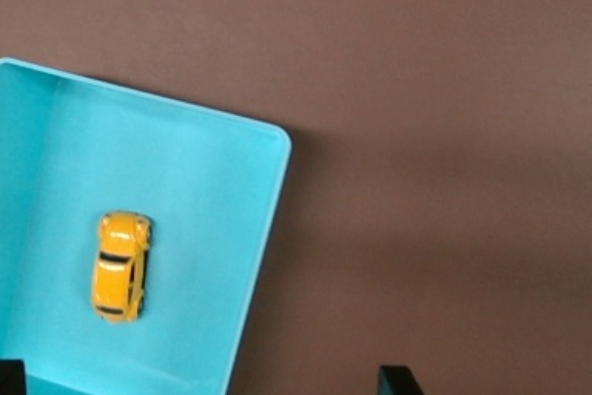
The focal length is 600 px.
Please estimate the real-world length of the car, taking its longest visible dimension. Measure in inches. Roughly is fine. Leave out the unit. 4
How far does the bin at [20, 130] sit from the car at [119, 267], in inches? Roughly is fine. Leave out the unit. 6
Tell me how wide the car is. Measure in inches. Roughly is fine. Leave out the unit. 2
